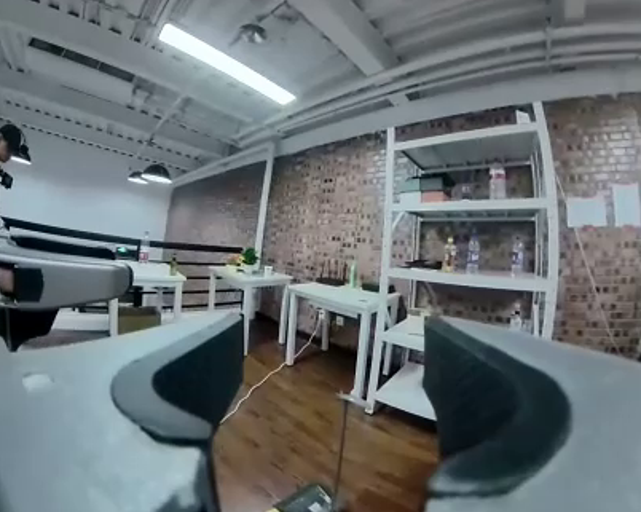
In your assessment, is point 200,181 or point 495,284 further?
point 200,181

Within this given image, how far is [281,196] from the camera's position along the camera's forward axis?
10.453 feet

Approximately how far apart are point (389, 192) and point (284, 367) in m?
1.755

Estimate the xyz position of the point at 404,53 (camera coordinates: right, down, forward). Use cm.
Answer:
(77.8, -181.6, 161.6)

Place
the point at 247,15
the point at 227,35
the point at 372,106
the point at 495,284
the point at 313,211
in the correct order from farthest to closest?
1. the point at 313,211
2. the point at 372,106
3. the point at 227,35
4. the point at 247,15
5. the point at 495,284

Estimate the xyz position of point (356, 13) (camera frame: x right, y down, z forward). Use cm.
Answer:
(25.6, -174.0, 117.6)

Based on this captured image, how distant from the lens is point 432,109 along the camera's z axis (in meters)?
1.812

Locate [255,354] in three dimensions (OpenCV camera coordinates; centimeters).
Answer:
(-62.2, 97.8, 233.6)

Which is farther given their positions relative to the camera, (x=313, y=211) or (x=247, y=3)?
(x=313, y=211)

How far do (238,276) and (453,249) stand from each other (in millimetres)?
1888

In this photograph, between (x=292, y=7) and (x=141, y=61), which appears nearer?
(x=292, y=7)

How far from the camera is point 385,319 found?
1554 mm

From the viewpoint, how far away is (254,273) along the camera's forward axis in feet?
8.229

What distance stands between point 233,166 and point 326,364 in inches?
137.79

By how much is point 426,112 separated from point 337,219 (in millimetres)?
1427

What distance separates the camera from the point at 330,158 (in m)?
2.628

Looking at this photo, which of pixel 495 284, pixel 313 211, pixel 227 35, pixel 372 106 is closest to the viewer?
pixel 495 284

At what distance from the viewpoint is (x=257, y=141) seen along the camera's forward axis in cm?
335.6

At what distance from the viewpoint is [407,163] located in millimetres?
2036

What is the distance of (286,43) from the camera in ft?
5.411

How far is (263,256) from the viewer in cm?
339.0

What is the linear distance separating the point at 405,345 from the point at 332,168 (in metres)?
1.980

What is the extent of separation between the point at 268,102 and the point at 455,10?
235.0 centimetres
